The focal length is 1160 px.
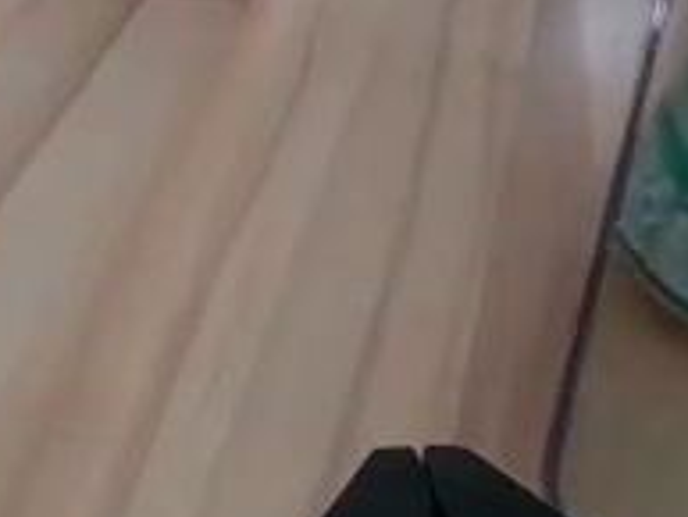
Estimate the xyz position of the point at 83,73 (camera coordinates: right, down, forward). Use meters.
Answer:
(-0.073, -0.051, 0.321)

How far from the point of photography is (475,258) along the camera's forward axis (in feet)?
0.973

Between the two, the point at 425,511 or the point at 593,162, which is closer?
the point at 425,511

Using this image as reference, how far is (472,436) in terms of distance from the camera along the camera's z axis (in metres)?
0.254

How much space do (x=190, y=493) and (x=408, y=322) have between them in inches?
2.83

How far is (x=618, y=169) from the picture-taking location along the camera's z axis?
0.334m

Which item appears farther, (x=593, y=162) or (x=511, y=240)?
(x=593, y=162)

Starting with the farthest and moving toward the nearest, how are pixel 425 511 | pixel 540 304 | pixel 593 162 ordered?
pixel 593 162 > pixel 540 304 > pixel 425 511

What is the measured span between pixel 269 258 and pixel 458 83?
0.329 ft

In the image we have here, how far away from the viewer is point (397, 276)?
0.286 m

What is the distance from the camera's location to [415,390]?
0.260 metres

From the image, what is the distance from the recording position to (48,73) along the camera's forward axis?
318 mm

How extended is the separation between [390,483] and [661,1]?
0.347 m

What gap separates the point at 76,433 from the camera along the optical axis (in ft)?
0.772

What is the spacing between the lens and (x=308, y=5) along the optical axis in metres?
0.367

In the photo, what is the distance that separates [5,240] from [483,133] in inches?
5.49

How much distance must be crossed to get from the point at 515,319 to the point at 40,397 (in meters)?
0.114

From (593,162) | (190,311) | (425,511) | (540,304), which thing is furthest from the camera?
(593,162)

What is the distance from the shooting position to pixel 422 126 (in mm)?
331

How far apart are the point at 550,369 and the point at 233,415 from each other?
7.7cm

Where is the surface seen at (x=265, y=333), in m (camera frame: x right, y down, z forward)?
(-0.018, 0.017, 0.265)

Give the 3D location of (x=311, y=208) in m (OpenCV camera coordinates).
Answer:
(-0.009, -0.013, 0.299)
